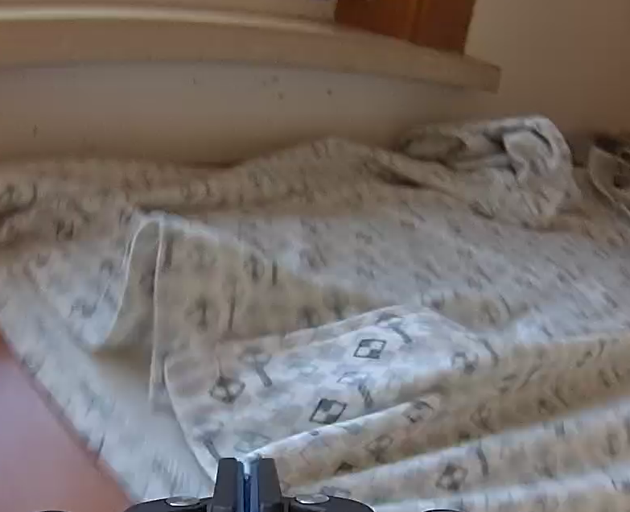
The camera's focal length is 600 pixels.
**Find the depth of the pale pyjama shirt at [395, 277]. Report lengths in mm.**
319 mm

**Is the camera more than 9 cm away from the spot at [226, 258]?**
yes

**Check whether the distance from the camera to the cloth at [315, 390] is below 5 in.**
no

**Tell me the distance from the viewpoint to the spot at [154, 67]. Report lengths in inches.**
14.8 in

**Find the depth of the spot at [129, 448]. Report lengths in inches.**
6.9 in

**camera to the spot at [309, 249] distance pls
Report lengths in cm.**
32.3 cm

